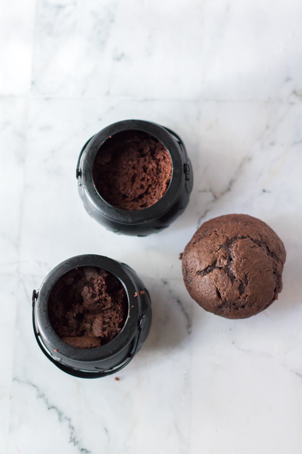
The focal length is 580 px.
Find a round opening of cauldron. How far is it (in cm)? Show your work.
Position in the image: (87, 307)
Opposite edges: (71, 346), (104, 270)
Apparent size = √((104 − 71)² + (346 − 270)²) = 83 px
True size ≈ 5.4 cm
Depth = focal length × true size / apparent size = 580 × 5.4 / 83 = 37.7 cm
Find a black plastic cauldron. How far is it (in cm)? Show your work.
Position in the image: (104, 352)
Opposite edges: (52, 362), (140, 280)
Apparent size = √((140 − 52)² + (362 − 280)²) = 120 px
True size ≈ 7.7 cm
Depth = focal length × true size / apparent size = 580 × 7.7 / 120 = 37.2 cm
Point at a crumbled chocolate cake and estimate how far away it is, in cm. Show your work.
Position in the image: (234, 266)
Opposite edges: (214, 313), (254, 218)
Apparent size = √((254 − 214)² + (313 − 218)²) = 103 px
True size ≈ 6.7 cm
Depth = focal length × true size / apparent size = 580 × 6.7 / 103 = 37.7 cm
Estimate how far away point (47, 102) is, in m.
0.445
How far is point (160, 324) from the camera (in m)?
0.423
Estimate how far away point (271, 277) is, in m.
0.377
